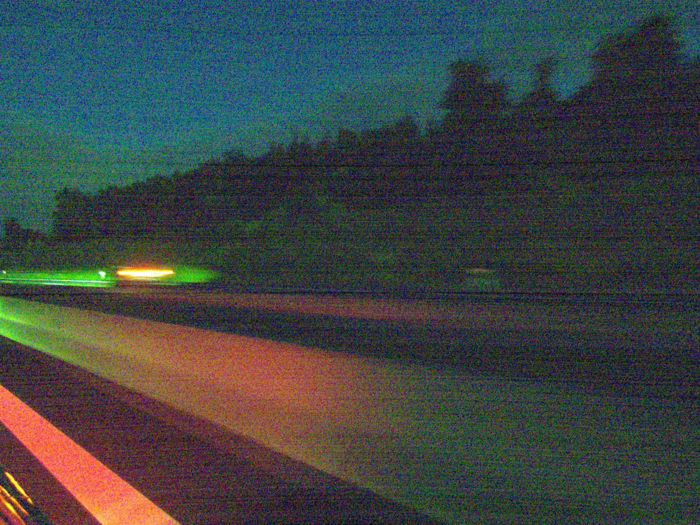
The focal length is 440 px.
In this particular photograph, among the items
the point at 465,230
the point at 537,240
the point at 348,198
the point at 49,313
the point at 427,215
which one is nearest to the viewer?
the point at 49,313

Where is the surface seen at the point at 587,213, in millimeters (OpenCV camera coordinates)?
(14665, -2964, 26997)

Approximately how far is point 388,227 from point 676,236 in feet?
66.6

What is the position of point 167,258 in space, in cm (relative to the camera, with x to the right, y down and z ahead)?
(-2393, -50, 5703)

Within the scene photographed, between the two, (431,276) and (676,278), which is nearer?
(676,278)

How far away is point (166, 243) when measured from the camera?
212 feet

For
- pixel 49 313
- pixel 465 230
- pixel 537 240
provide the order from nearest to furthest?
pixel 49 313 → pixel 537 240 → pixel 465 230

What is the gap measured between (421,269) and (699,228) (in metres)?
14.5

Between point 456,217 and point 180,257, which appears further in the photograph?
point 180,257

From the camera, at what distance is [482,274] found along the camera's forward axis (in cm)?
2511

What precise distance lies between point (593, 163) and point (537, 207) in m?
21.8

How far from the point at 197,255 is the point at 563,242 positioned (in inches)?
1625

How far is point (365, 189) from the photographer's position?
64212 millimetres

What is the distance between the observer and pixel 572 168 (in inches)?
1824

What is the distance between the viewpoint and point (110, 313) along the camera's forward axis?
828 cm

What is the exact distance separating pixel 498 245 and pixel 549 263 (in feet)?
14.7

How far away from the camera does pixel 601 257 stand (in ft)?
73.9

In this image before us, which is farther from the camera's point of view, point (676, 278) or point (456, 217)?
point (456, 217)

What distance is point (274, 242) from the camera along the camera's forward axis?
150 feet

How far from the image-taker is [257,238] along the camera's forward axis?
48870 mm

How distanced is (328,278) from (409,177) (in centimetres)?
3575

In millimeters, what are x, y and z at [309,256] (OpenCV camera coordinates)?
(-3561, -540, 38233)

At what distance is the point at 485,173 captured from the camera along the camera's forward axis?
186 feet
